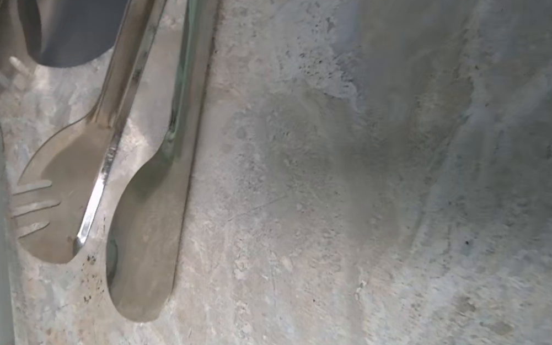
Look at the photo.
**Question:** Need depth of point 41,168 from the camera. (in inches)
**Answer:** That's 8.0 inches.

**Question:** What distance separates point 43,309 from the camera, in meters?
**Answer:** Its depth is about 0.198 meters.

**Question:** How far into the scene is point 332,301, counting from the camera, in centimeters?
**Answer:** Around 16.8 centimeters.

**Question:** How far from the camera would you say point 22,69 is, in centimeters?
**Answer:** I'd estimate 20.8 centimeters.

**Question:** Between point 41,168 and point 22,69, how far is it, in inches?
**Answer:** My estimate is 2.3 inches.

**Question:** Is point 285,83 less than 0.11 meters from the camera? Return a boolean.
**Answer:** false

